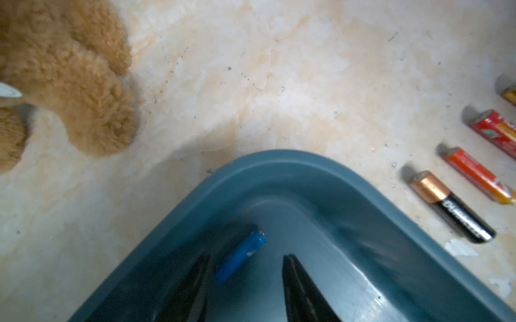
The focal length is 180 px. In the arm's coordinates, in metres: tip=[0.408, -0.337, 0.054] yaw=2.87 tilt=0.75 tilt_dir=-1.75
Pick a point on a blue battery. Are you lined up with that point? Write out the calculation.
Blue battery: pixel (240, 258)
Going straight down, the gripper lands at: (255, 253)
Gap right in the image: about -0.011 m
Gap up in the image: about -0.003 m
Image right, in the arm's axes = (cos(yaw), sin(yaw)) = (cos(2.87), sin(2.87)) = (-0.963, 0.268)
Image up, in the arm's axes = (-sin(yaw), cos(yaw)) = (-0.268, -0.963)
Move = gap right * image right + gap up * image up = -0.011 * (-0.963, 0.268) + (-0.003) * (-0.268, -0.963) = (0.011, 0.000) m
Target = tip + move = (0.408, -0.337) + (0.011, 0.000) = (0.419, -0.337) m
Length of the move = sqrt(0.011^2 + 0.000^2) = 0.011 m
Lined up (within 0.02 m)? 0.011 < 0.02, so yes
